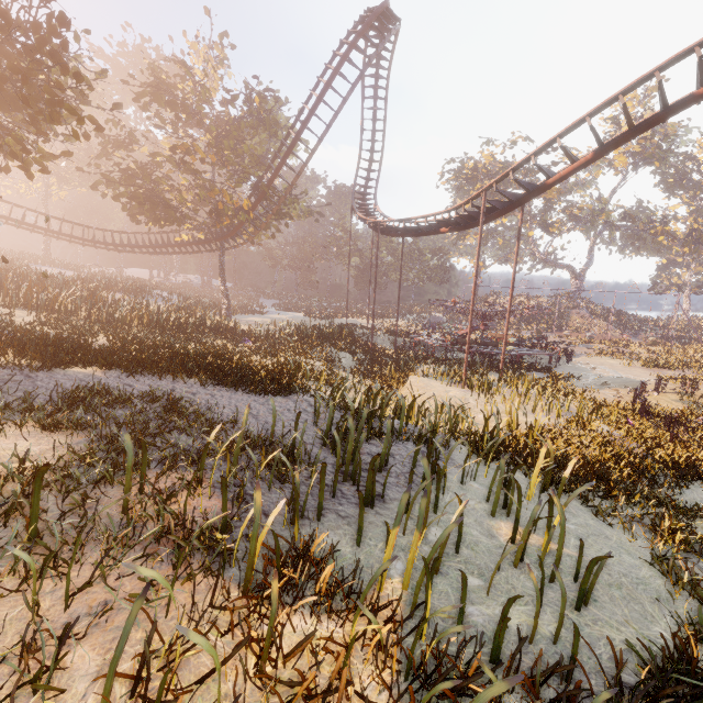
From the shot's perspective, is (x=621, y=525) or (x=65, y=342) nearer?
(x=621, y=525)

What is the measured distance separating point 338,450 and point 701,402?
2237cm

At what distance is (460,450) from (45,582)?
7.30 meters

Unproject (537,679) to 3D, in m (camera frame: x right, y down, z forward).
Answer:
(1.46, 2.57, 2.75)

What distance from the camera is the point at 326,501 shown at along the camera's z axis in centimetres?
513

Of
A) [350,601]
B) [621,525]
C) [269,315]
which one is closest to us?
[350,601]

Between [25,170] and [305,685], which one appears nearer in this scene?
[305,685]

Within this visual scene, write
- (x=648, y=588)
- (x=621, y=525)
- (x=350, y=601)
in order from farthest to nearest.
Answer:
1. (x=621, y=525)
2. (x=648, y=588)
3. (x=350, y=601)

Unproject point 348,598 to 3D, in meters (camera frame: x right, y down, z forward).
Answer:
(-0.03, 2.38, 3.39)

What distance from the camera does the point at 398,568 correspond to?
13.1 feet

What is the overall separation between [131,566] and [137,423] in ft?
16.0

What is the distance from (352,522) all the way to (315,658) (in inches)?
79.2

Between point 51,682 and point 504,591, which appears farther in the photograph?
point 504,591

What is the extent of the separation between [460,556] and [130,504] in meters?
4.13

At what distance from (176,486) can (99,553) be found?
139 cm

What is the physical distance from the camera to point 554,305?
53750 millimetres

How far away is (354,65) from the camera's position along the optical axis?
70.3 feet

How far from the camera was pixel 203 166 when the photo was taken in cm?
7006

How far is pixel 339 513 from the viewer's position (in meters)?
4.88

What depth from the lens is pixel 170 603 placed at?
3084 millimetres

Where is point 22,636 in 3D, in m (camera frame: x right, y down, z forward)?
(-2.30, 1.99, 2.46)

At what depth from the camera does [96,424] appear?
235 inches

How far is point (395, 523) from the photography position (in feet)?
11.9
